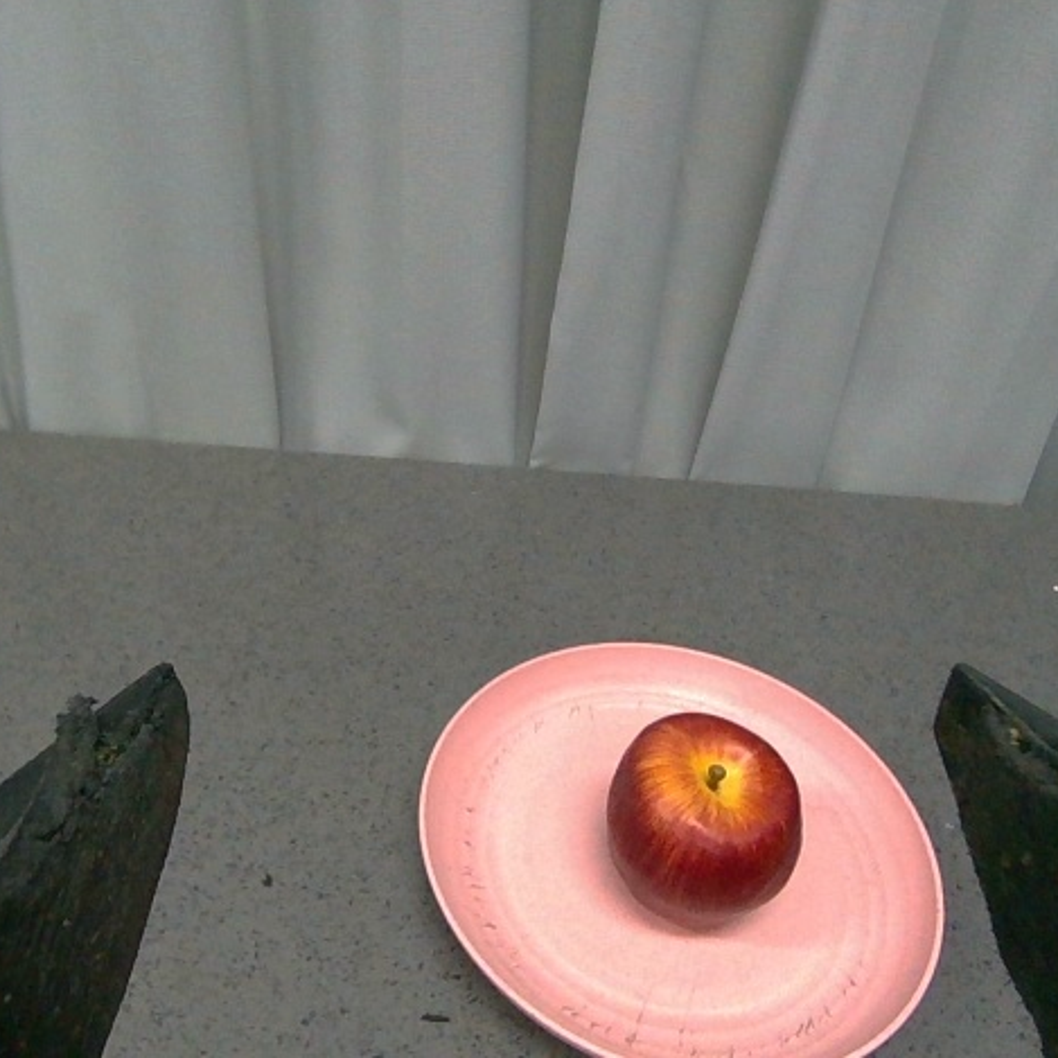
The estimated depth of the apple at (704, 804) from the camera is 0.347m.
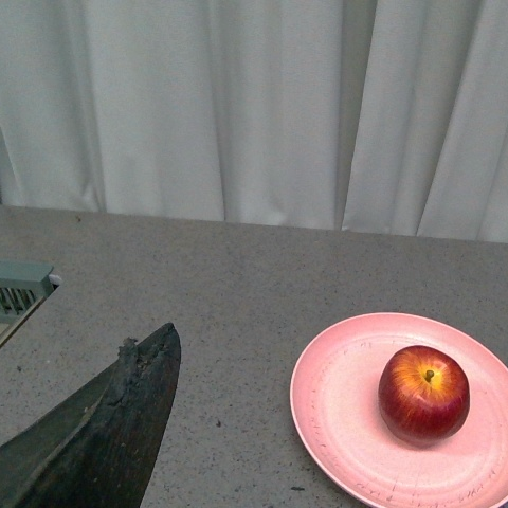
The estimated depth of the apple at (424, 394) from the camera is 0.343m.
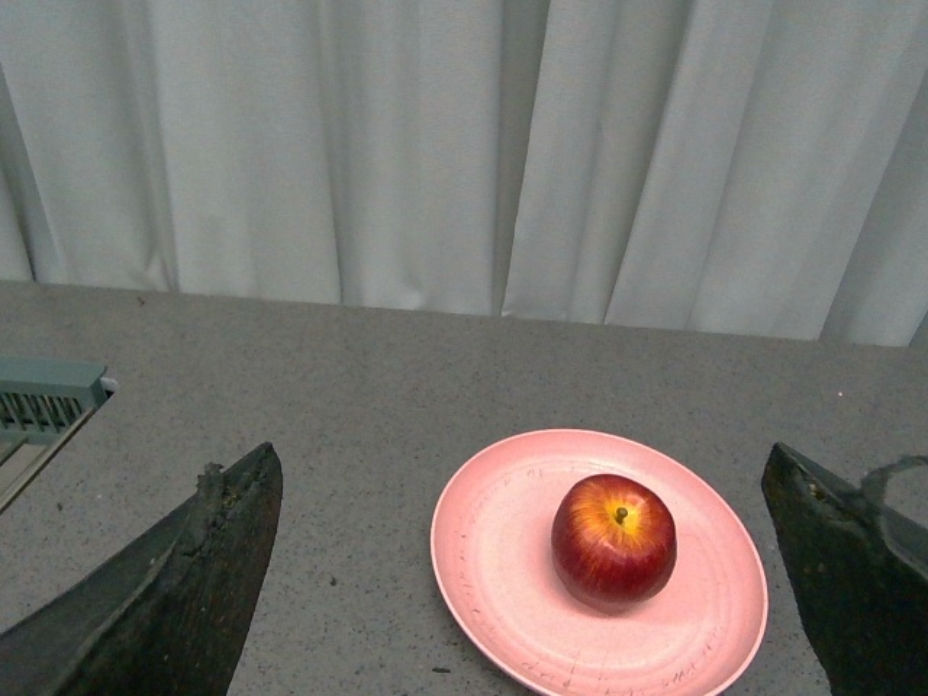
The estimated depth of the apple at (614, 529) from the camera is 0.348m.
